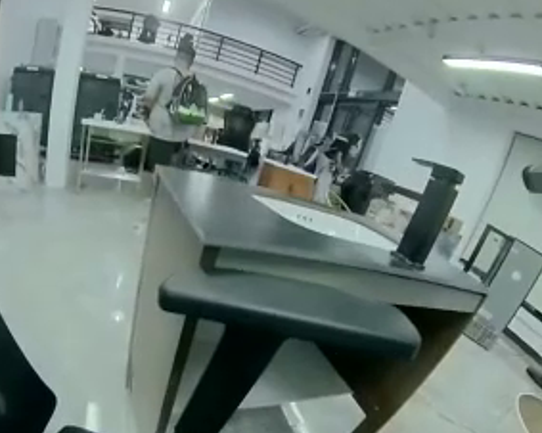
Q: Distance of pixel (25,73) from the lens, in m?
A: Pixel (25,73) appears at a camera distance of 2.56 m.
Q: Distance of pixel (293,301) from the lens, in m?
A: Pixel (293,301) appears at a camera distance of 0.25 m.
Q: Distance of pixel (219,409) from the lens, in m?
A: Pixel (219,409) appears at a camera distance of 0.27 m.
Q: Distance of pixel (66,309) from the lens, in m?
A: Pixel (66,309) appears at a camera distance of 1.10 m.
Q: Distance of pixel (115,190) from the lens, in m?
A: Pixel (115,190) appears at a camera distance of 3.23 m.
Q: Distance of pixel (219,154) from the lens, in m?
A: Pixel (219,154) appears at a camera distance of 3.50 m.
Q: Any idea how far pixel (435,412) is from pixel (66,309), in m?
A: A straight line from pixel (435,412) to pixel (66,309) would be 2.02 m long.
